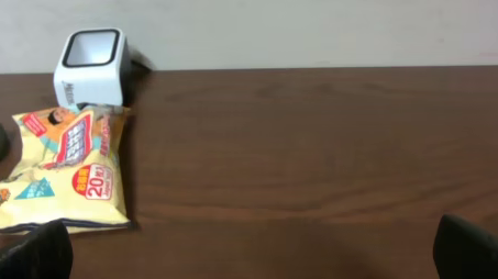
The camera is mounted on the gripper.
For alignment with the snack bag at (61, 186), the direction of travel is left.
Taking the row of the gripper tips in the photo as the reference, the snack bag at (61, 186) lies above it.
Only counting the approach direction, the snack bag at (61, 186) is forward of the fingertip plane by 17.7 cm.
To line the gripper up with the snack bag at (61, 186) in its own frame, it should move 15.8 cm to the left and 10.1 cm down.
